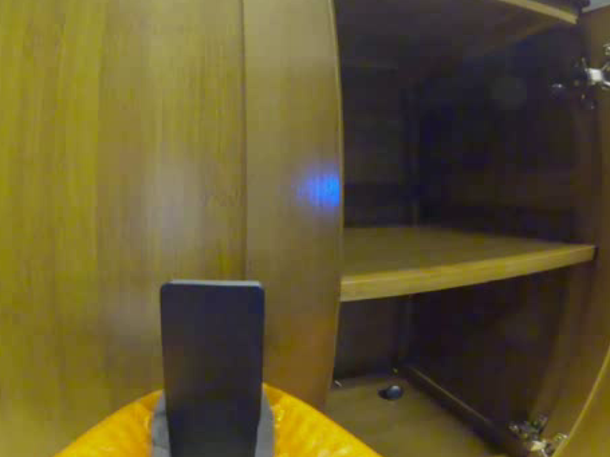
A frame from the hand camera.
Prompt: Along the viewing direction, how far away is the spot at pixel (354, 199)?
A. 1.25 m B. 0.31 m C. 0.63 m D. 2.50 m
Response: C

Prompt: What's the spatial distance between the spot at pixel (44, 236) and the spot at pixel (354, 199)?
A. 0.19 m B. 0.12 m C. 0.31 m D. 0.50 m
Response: D

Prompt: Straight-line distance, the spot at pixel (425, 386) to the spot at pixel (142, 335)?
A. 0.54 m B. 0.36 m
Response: A

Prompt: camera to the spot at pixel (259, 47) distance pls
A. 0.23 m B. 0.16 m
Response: B

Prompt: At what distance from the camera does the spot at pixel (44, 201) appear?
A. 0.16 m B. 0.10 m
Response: A

